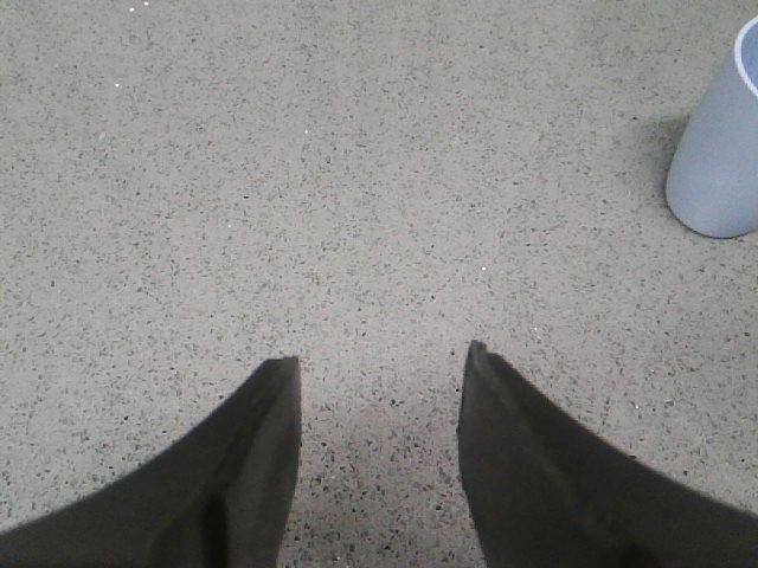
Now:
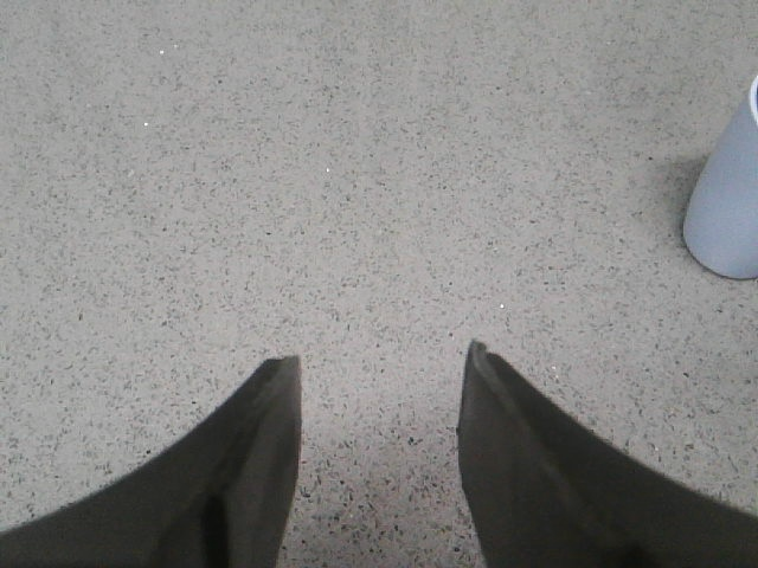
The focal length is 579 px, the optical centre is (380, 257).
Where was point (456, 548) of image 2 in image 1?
[438, 506]
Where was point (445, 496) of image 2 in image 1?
[427, 456]
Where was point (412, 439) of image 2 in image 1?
[394, 401]
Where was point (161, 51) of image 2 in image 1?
[131, 8]
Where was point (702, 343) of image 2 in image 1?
[684, 303]
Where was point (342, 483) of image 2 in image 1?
[324, 445]
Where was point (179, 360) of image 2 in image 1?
[156, 326]
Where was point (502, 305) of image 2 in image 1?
[484, 268]
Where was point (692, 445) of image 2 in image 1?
[671, 402]
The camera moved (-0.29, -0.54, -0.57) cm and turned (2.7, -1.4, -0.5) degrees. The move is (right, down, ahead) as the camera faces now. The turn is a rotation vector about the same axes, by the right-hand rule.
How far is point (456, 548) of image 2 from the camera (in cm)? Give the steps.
In image 1: (438, 506)
Lens distortion: small
Corrected for the turn = (438, 506) rotated by (-2.7, 1.4, 0.5) degrees = (451, 540)
Disparity in y = 540 - 548 = -8 px, too small to triangulate
Estimated depth: about 26.6 cm
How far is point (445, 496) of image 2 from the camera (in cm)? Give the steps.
In image 1: (427, 456)
Lens distortion: small
Corrected for the turn = (427, 456) rotated by (-2.7, 1.4, 0.5) degrees = (440, 488)
Disparity in y = 488 - 496 = -8 px, too small to triangulate
Estimated depth: about 27.7 cm
